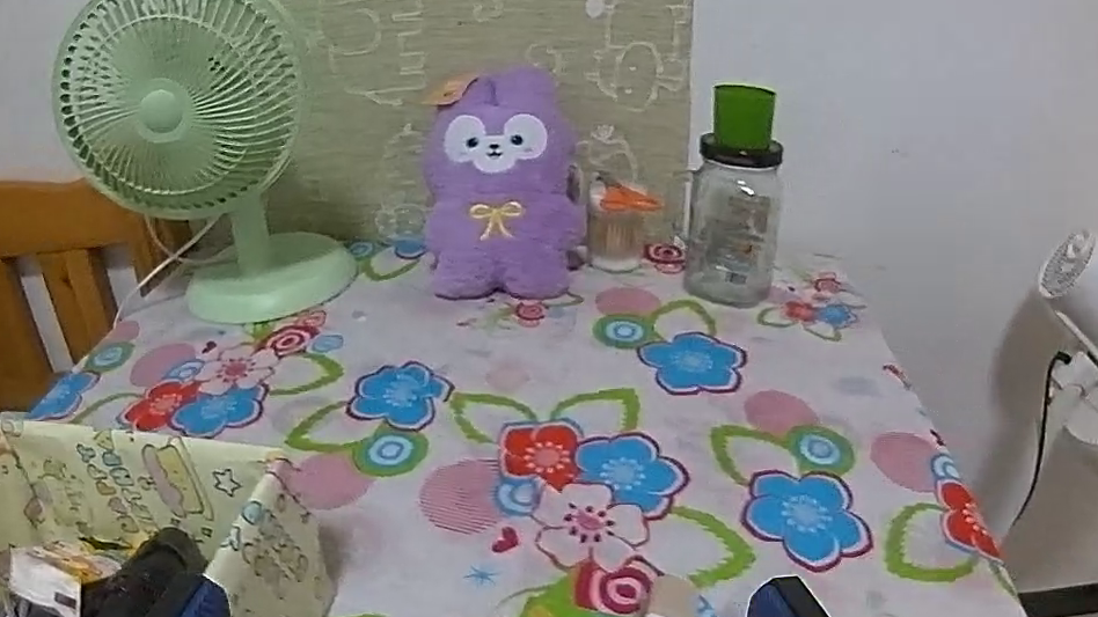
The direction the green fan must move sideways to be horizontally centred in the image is right.
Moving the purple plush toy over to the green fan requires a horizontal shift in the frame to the left.
